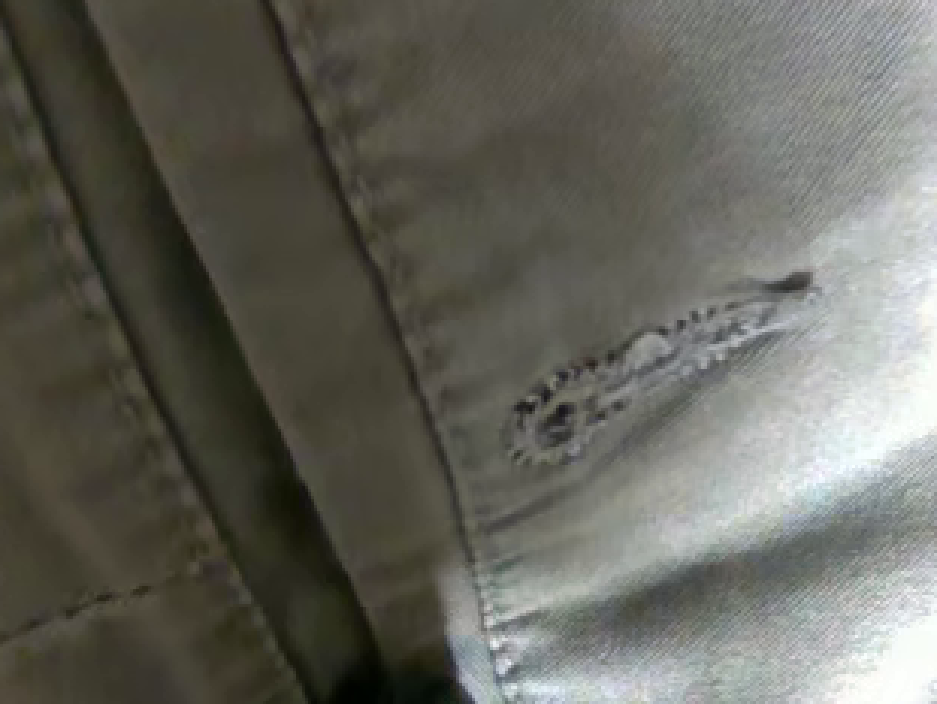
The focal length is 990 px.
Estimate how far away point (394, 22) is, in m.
0.07
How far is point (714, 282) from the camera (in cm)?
7.9
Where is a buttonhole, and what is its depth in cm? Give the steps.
Pixel: (654, 364)
Edges: (506, 449), (802, 273)
Apparent span = sqrt((802 - 506)**2 + (449 - 273)**2) = 344 px
True span ~ 2.8 cm
Distance from the camera = focal length * true span / apparent span = 990 * 2.8 / 344 = 8.1 cm
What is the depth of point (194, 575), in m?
0.08
